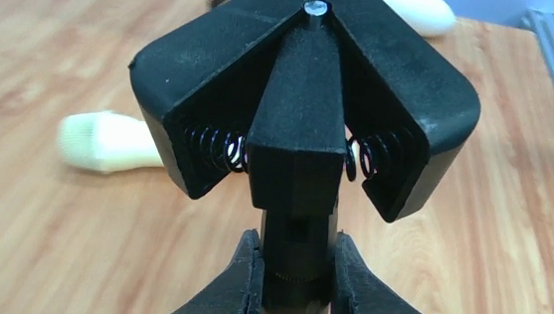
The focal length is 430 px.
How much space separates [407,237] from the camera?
33.3 centimetres

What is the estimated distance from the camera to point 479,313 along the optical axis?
291 millimetres

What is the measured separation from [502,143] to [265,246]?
39.4 cm

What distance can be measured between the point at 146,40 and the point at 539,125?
1.459 feet

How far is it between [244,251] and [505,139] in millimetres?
398

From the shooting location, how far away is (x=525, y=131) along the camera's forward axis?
44.4 cm

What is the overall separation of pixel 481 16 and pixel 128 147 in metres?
0.601

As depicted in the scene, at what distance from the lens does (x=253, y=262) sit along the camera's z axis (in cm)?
11.0

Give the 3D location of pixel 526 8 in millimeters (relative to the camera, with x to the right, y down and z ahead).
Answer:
(388, -231, 660)

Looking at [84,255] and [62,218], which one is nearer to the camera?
[84,255]

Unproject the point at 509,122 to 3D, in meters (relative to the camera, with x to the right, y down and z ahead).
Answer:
(0.251, -0.037, 0.451)

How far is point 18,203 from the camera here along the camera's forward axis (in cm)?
33.2

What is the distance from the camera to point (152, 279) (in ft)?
0.965

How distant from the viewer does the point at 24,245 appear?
0.306m

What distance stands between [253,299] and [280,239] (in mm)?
21

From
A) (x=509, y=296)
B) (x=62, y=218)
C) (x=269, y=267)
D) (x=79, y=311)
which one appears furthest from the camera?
(x=62, y=218)

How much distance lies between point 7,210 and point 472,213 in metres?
0.369

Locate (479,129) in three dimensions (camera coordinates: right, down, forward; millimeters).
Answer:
(212, -29, 439)

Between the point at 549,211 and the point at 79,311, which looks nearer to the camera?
the point at 79,311

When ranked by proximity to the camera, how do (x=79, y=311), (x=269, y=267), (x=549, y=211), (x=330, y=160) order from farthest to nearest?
(x=549, y=211) > (x=79, y=311) > (x=269, y=267) > (x=330, y=160)

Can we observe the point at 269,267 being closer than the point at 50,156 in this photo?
Yes

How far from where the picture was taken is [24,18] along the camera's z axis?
0.514m

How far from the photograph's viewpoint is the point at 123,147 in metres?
0.334
